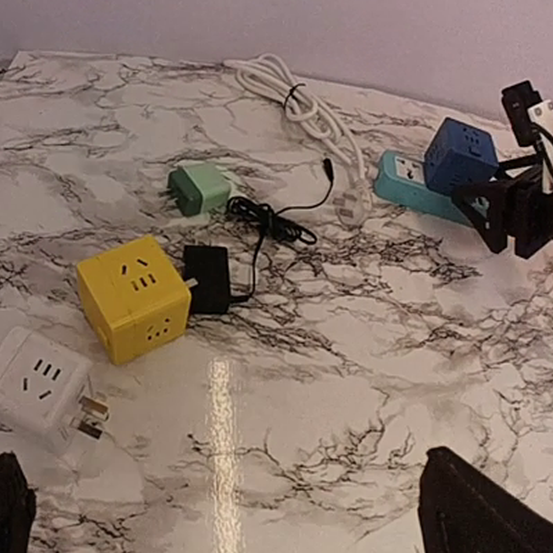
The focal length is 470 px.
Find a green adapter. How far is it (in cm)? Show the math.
Position in the image: (201, 190)
Opposite edges: (174, 196), (225, 178)
Size in pixels = sqrt((225 - 174)^2 + (196 - 178)^2) = 54 px
Real size: about 4.9 cm
Distance from the camera = focal length * real size / size in pixels = 470 * 4.9 / 54 = 42.6 cm
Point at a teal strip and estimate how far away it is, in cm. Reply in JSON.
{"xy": [408, 180], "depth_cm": 46.2}
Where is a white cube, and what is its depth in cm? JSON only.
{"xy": [38, 388], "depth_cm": 24.7}
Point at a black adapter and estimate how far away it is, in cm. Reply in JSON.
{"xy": [211, 276], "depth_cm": 35.6}
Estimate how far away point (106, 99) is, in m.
0.515
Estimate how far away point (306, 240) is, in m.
0.428
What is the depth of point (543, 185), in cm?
33.3
